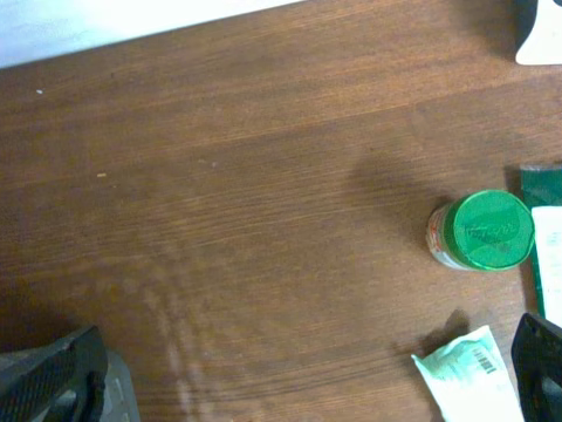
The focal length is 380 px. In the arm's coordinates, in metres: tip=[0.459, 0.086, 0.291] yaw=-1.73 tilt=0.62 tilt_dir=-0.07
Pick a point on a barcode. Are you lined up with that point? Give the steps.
Barcode: pixel (487, 365)
Spot straight below the gripper: (317, 293)
Error right in the image ~ 0.154 m
Error up in the image ~ -0.061 m
Image right, in the arm's axes = (cos(yaw), sin(yaw)) = (cos(-1.73), sin(-1.73)) = (-0.159, -0.987)
Image up, in the arm's axes = (-sin(yaw), cos(yaw)) = (0.987, -0.159)
Move = error right * image right + error up * image up = 0.154 * (-0.159, -0.987) + (-0.061) * (0.987, -0.159) = (-0.085, -0.142) m
Target = tip + move = (0.459, 0.086) + (-0.085, -0.142) = (0.374, -0.056) m
Distance to move = sqrt((-0.085)**2 + (-0.142)**2) = 0.165 m
Lined up (within 0.02 m)? 0.165 >= 0.02, so no
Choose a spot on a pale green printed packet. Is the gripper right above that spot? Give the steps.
Pale green printed packet: pixel (464, 369)
Spot straight below the gripper: (317, 293)
Error right in the image ~ 0.133 m
Error up in the image ~ -0.066 m
Image right, in the arm's axes = (cos(yaw), sin(yaw)) = (cos(-1.73), sin(-1.73)) = (-0.159, -0.987)
Image up, in the arm's axes = (-sin(yaw), cos(yaw)) = (0.987, -0.159)
Move = error right * image right + error up * image up = 0.133 * (-0.159, -0.987) + (-0.066) * (0.987, -0.159) = (-0.086, -0.121) m
Target = tip + move = (0.459, 0.086) + (-0.086, -0.121) = (0.373, -0.035) m
Distance to move = sqrt((-0.086)**2 + (-0.121)**2) = 0.148 m
Lined up (within 0.02 m)? 0.148 >= 0.02, so no
